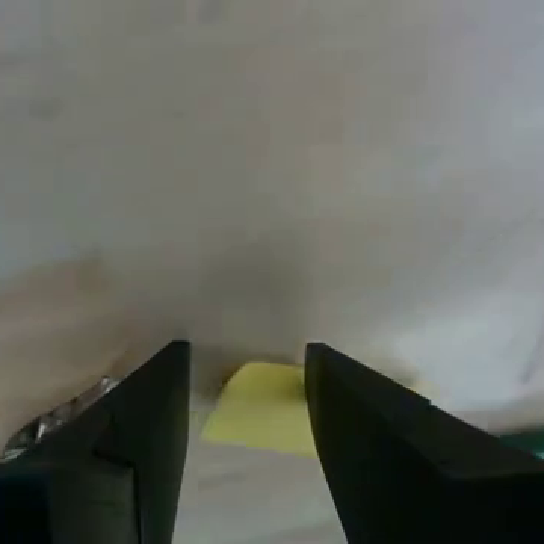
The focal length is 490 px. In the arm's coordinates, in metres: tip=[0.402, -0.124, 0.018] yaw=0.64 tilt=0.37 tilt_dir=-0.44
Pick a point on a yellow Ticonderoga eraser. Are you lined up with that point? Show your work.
Yellow Ticonderoga eraser: pixel (260, 387)
Spot straight below the gripper: (238, 336)
Offset right in the image ≈ 0.005 m
Offset up in the image ≈ -0.015 m
Image right, in the arm's axes = (cos(yaw), sin(yaw)) = (cos(0.64), sin(0.64)) = (0.802, 0.597)
Image up, in the arm's axes = (-sin(yaw), cos(yaw)) = (-0.597, 0.802)
Move = offset right · image right + offset up · image up = 0.005 · (0.802, 0.597) + (-0.015) · (-0.597, 0.802) = (0.013, -0.009) m
Target = tip + move = (0.402, -0.124) + (0.013, -0.009) = (0.415, -0.133) m
Distance to move = √(0.013² + (-0.009)²) = 0.016 m
Lined up (within 0.02 m)? 0.016 < 0.02, so yes
